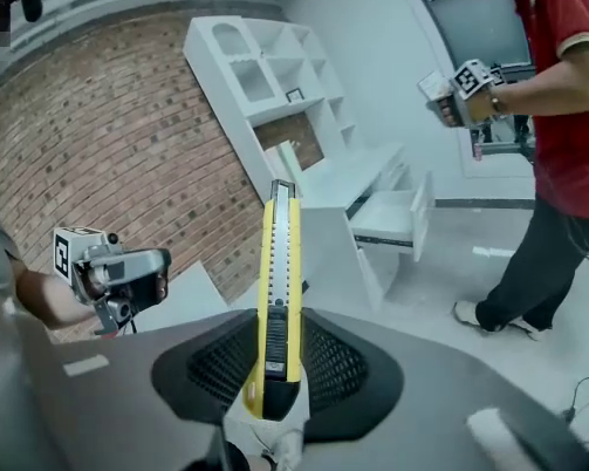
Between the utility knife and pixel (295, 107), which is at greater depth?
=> Pixel (295, 107).
